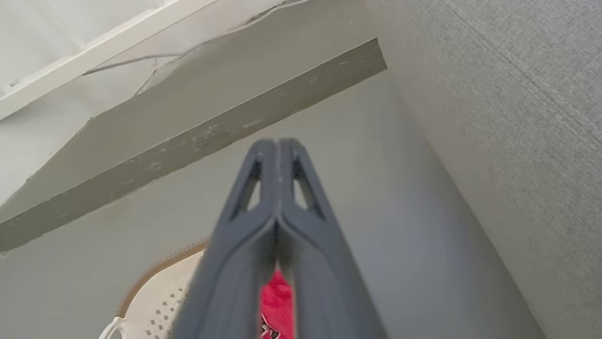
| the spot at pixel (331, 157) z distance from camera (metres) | 0.73 |
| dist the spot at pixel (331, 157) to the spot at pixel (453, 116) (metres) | 0.38 |
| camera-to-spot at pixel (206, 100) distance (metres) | 0.87 |
